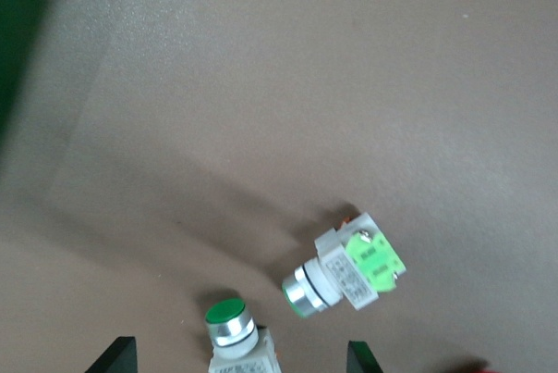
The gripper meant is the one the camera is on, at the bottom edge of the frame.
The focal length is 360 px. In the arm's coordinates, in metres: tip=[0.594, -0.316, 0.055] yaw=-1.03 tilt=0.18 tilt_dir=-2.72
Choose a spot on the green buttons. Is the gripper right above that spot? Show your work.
Green buttons: pixel (239, 356)
Spot straight below the gripper: (249, 308)
Gap right in the image ≈ -0.006 m
Gap up in the image ≈ -0.026 m
Image right, in the arm's axes = (cos(yaw), sin(yaw)) = (cos(-1.03), sin(-1.03)) = (0.515, -0.857)
Image up, in the arm's axes = (-sin(yaw), cos(yaw)) = (0.857, 0.515)
Move = gap right * image right + gap up * image up = -0.006 * (0.515, -0.857) + (-0.026) * (0.857, 0.515) = (-0.025, -0.008) m
Goal = tip + move = (0.594, -0.316) + (-0.025, -0.008) = (0.569, -0.324) m
Length of the move = sqrt((-0.025)^2 + (-0.008)^2) = 0.026 m
Lined up (within 0.02 m)? 0.026 >= 0.02, so no
